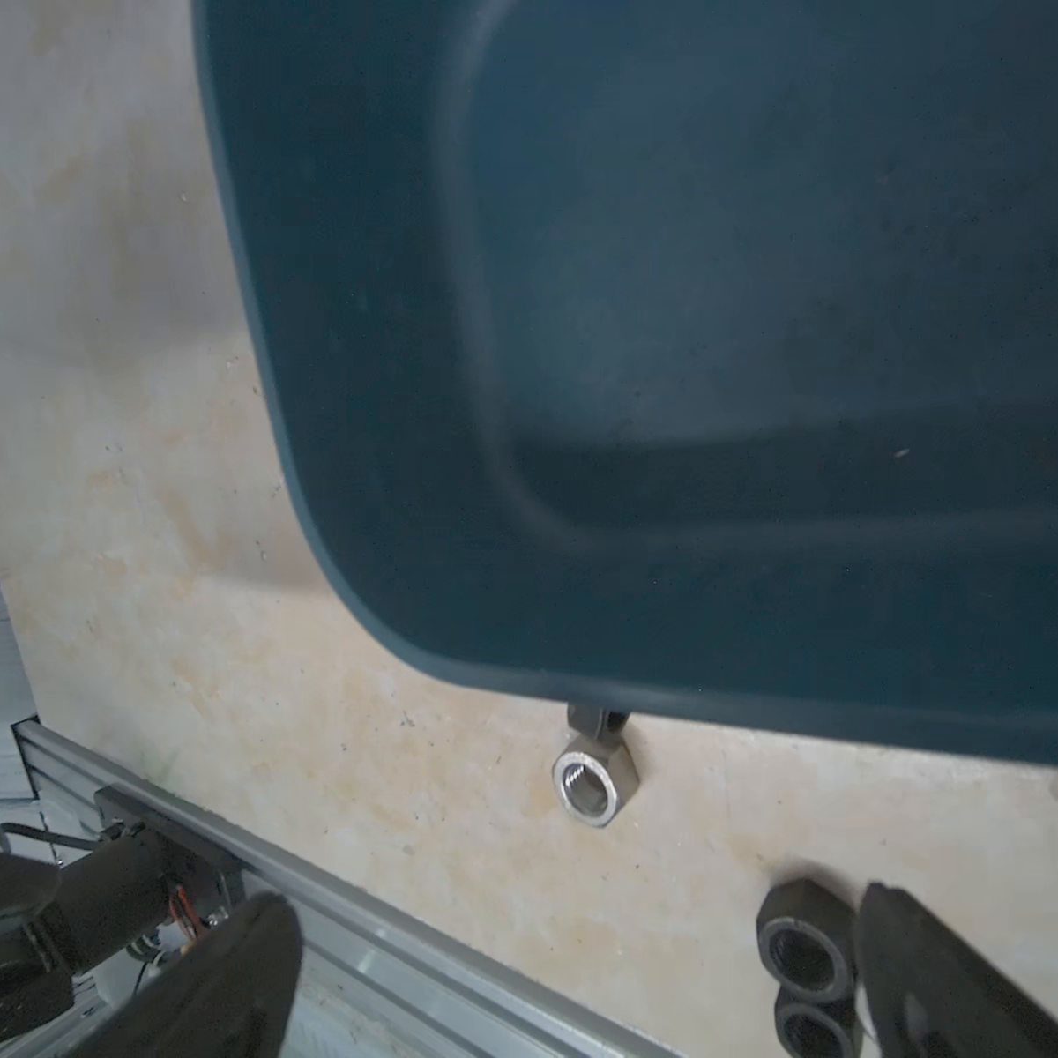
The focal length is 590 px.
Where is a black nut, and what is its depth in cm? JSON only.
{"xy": [806, 923], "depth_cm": 15.4}
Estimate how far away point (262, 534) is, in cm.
27.4
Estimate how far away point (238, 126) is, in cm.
12.4
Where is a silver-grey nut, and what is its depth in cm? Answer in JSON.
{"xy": [594, 773], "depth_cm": 19.3}
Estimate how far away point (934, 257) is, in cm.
11.5
